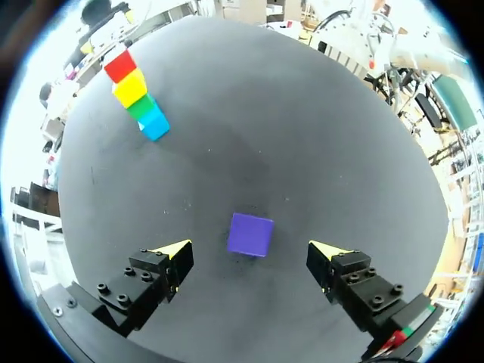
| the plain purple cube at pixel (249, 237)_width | 3.1 centimeters |
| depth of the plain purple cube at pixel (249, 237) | 11.4 centimeters |
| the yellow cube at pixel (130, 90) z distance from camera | 10.5 centimeters |
